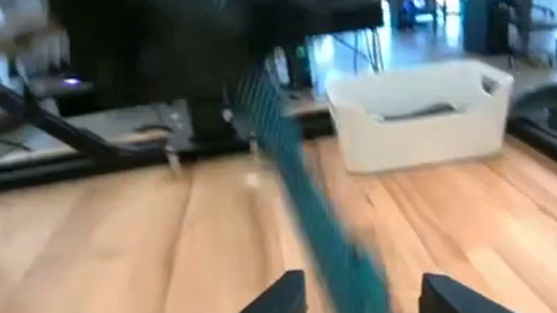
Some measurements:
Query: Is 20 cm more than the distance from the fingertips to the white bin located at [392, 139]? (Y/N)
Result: N
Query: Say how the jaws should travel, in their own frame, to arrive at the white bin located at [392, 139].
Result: right 6.2 cm, down 5.3 cm, forward 39.7 cm
